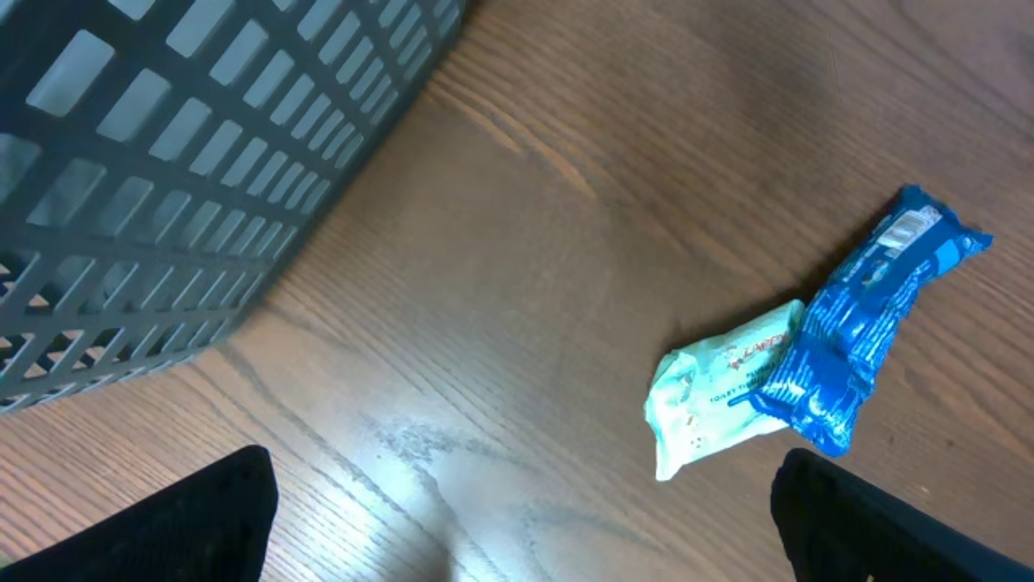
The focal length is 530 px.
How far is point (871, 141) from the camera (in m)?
0.364
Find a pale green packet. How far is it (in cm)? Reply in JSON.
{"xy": [708, 372], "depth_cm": 33.2}
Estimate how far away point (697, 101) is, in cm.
37.3
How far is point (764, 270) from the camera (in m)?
0.363
